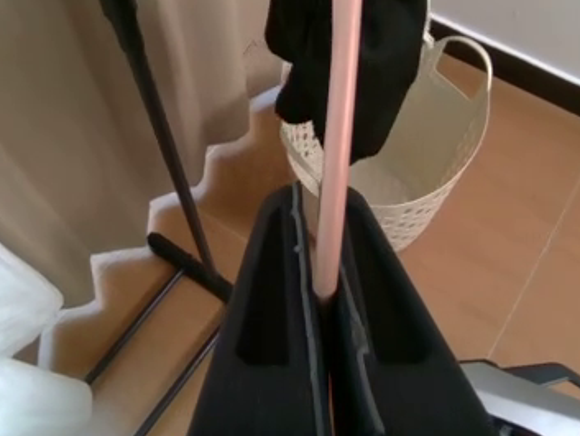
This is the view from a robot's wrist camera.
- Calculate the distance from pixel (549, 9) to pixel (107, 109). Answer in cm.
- 104.2 cm
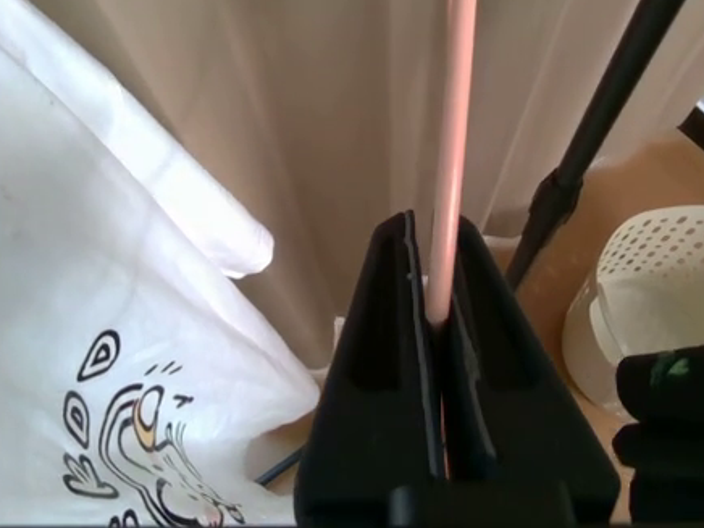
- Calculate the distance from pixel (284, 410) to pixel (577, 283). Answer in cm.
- 80.8 cm
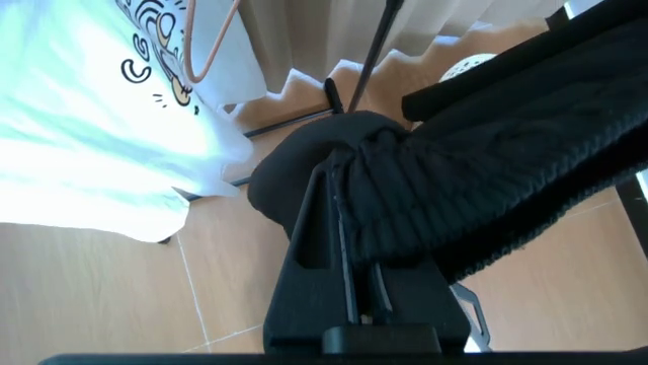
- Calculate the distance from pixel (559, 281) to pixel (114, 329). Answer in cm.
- 160.9 cm
